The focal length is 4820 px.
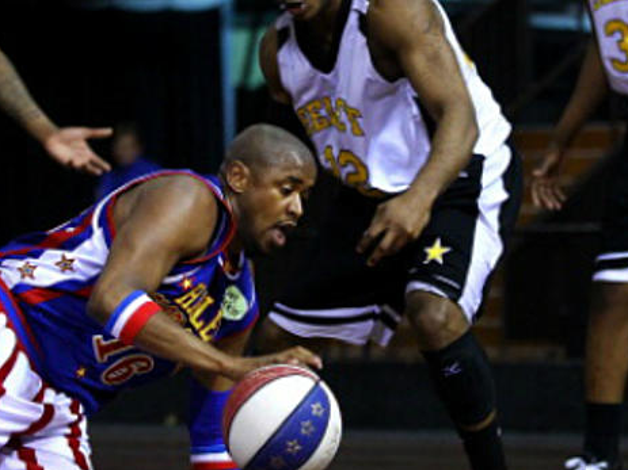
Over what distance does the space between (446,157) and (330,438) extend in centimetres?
126

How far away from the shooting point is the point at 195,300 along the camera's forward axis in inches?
464

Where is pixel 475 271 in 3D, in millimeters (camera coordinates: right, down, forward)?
(441, 100, 13167)

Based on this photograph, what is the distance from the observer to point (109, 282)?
1113 cm

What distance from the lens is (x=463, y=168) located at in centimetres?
1280

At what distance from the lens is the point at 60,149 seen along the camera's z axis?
49.7ft

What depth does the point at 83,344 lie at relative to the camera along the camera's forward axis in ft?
39.7

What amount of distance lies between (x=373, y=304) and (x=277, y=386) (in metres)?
2.55

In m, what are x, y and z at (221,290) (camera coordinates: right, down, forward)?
(-0.23, 0.14, 12.01)

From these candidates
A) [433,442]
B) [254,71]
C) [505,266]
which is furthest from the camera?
[254,71]

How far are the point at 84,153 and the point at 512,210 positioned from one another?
187cm

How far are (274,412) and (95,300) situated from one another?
54cm

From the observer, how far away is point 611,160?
3201 cm

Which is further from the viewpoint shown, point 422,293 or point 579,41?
point 579,41

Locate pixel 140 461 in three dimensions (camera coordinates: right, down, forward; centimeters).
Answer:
(-83, 108, 2293)

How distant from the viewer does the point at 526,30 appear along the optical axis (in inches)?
1432

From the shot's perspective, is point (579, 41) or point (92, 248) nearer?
point (92, 248)

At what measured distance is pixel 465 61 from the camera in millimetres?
13791

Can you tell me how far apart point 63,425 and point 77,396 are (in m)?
0.09

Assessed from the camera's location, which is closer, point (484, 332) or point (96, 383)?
point (96, 383)

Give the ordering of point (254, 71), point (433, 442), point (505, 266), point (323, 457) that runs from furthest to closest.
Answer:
point (254, 71), point (505, 266), point (433, 442), point (323, 457)

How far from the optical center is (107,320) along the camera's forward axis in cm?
1106

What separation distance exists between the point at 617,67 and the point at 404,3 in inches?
145
